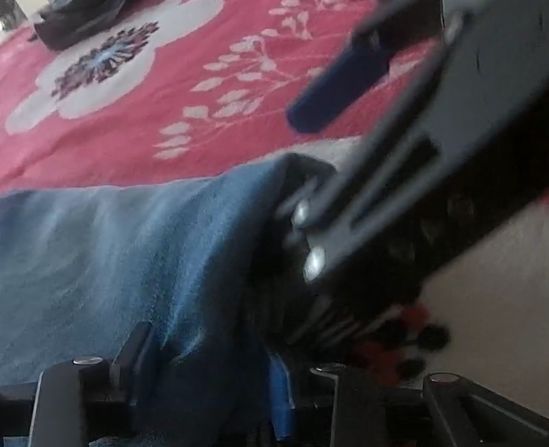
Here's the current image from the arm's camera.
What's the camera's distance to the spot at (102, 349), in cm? 15.7 cm
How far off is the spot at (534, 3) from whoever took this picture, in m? 0.089 m
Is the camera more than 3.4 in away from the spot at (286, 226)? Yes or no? Yes
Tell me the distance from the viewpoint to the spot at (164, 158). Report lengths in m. 0.286 m
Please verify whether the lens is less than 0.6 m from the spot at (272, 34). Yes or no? Yes
